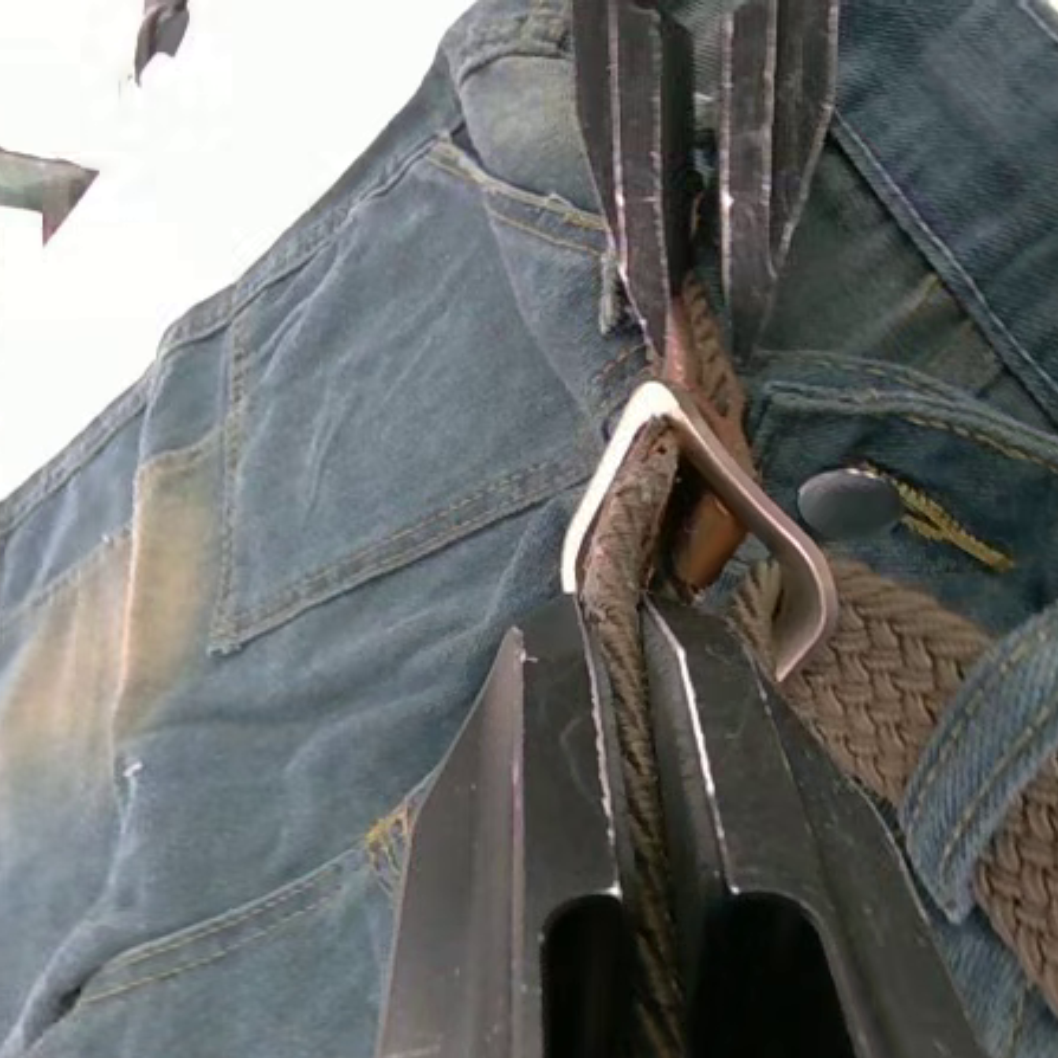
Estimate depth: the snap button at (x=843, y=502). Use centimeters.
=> Approximately 16.0 cm.
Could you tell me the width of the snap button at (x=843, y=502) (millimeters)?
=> I'd put it at 12 mm.
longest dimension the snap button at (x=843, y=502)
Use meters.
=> around 0.017 m
